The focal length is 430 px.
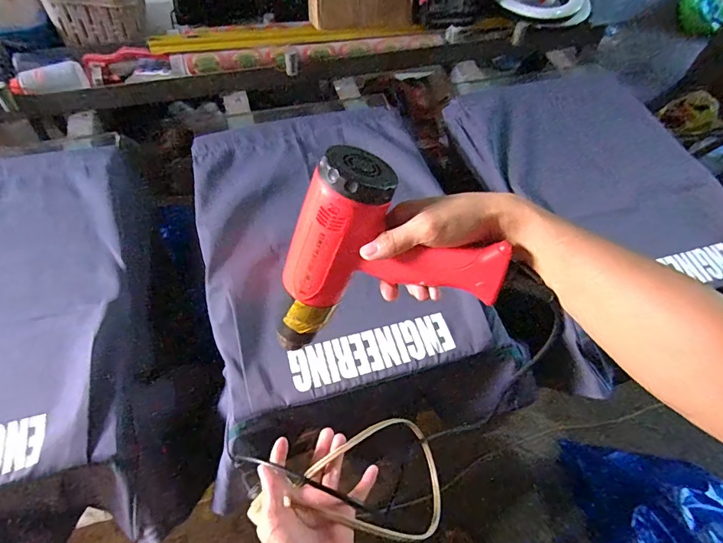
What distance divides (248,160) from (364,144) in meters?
0.238

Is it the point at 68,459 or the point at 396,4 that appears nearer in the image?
the point at 68,459

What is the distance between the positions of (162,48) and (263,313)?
64.2 centimetres

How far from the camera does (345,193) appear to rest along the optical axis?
0.355 m

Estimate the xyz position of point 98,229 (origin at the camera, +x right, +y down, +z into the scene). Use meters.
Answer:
(-0.441, -0.070, 0.723)

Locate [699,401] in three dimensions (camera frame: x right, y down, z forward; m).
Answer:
(0.234, 0.090, 0.298)

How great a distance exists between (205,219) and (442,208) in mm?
499

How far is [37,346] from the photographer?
2.063ft

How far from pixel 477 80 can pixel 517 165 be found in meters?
0.340

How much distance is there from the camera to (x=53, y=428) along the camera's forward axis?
1.792 ft

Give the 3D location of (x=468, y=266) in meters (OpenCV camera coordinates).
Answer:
(0.092, -0.004, 0.370)

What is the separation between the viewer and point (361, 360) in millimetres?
615

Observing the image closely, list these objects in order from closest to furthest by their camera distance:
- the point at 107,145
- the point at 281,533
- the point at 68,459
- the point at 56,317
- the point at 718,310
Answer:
1. the point at 718,310
2. the point at 281,533
3. the point at 68,459
4. the point at 56,317
5. the point at 107,145

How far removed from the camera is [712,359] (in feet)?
0.960

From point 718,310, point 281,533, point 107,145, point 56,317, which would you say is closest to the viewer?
point 718,310

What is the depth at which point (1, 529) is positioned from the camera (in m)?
0.594

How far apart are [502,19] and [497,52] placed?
0.071 metres

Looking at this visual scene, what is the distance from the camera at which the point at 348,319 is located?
643 millimetres

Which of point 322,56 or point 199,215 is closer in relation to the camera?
point 199,215

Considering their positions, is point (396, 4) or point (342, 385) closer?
point (342, 385)

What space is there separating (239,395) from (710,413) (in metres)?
0.497

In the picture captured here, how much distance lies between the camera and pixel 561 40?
1127 millimetres

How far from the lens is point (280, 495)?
44.5cm
